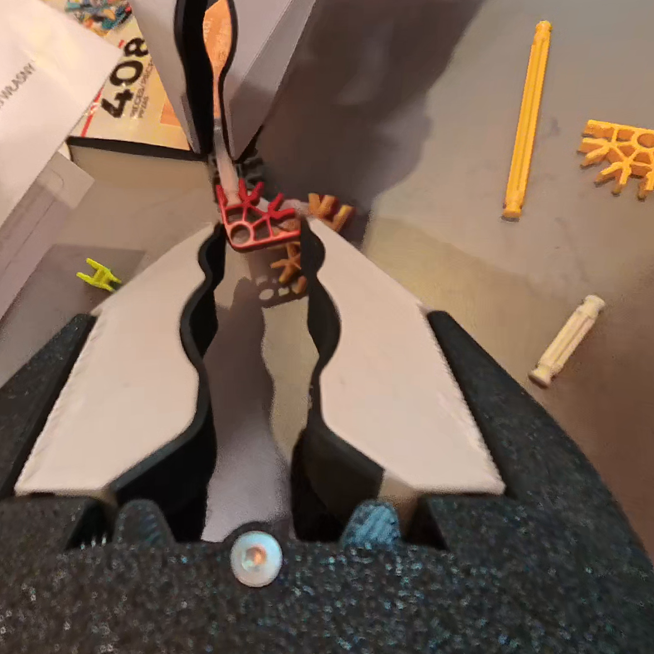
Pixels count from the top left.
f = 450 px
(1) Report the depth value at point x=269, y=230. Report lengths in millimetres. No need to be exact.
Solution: Point x=269, y=230 sits about 142 mm away.
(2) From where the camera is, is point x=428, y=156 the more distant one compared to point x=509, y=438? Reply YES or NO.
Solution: YES.
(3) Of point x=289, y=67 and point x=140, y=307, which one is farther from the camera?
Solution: Point x=289, y=67 is further away.
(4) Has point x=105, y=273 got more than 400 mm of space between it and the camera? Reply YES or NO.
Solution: NO.
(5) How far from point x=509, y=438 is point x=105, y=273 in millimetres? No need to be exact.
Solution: Around 169 mm, point to point.
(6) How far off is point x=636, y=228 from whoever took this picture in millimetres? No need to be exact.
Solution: The camera is 166 mm from point x=636, y=228.
